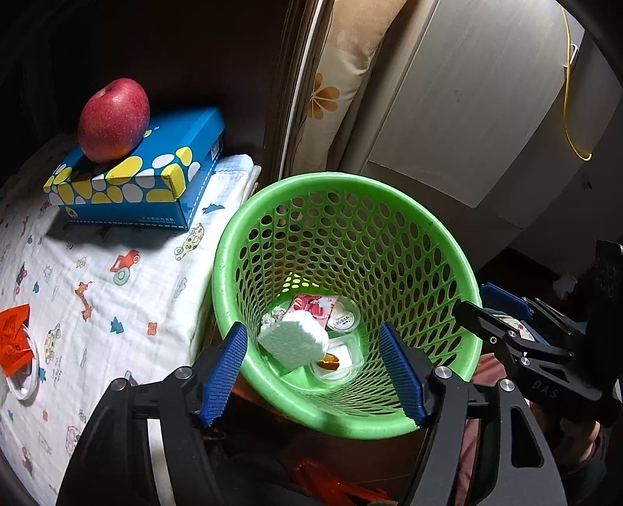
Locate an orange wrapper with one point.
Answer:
[13,339]

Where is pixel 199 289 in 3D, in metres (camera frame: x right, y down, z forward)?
(-0.102, 0.023, 0.203)

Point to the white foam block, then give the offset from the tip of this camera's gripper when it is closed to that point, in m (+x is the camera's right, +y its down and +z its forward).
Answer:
[292,343], offset (-0.025, 0.072, 0.187)

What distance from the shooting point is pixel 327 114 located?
0.52 m

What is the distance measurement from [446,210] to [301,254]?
523 millimetres

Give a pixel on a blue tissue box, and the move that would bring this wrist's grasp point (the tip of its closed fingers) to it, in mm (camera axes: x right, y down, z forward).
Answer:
(156,175), offset (-131, -111, 32)

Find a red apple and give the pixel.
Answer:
(113, 120)

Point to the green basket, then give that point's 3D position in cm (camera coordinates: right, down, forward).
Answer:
[436,241], at (15.4, -2.8, 26.6)

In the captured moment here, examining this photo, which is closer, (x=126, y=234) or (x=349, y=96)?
(x=126, y=234)

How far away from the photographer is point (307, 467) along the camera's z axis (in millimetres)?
539

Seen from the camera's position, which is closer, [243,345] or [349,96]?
[243,345]

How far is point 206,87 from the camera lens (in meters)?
0.22

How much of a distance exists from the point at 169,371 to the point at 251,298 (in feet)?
0.47

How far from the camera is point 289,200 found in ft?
0.80

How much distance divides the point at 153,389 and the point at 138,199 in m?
0.19

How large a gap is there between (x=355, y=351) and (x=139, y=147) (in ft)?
1.43

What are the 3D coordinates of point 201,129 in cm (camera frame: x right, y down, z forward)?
(-11.7, -14.5, 20.6)

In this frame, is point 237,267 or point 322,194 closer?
point 237,267

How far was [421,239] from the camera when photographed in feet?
0.92

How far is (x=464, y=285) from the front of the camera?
9.12 inches

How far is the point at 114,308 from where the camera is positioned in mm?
175

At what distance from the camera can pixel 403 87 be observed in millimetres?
363
